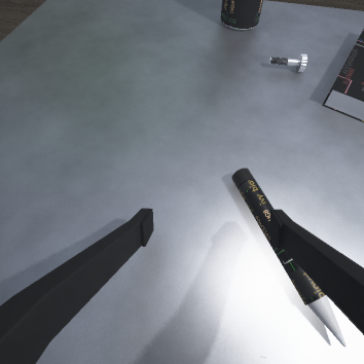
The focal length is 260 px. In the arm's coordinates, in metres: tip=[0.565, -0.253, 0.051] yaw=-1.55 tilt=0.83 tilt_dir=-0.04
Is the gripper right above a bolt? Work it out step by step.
Bolt: pixel (291, 62)
Where the gripper would land if lowered vertically: (208, 234)
Offset right in the picture ≈ 0.091 m
Offset up in the picture ≈ 0.199 m
Picture right, in the arm's axes = (cos(yaw), sin(yaw)) = (cos(-1.55), sin(-1.55)) = (0.021, -1.000)
Picture up, in the arm's axes = (-sin(yaw), cos(yaw)) = (1.000, 0.021)
Move = offset right × picture right + offset up × picture up = 0.091 × (0.021, -1.000) + 0.199 × (1.000, 0.021) = (0.201, -0.087) m
Goal = tip + move = (0.565, -0.253) + (0.201, -0.087) = (0.766, -0.340) m
Distance to move = √(0.201² + (-0.087)²) = 0.219 m
Lined up (within 0.02 m)? 0.219 ≥ 0.02, so no
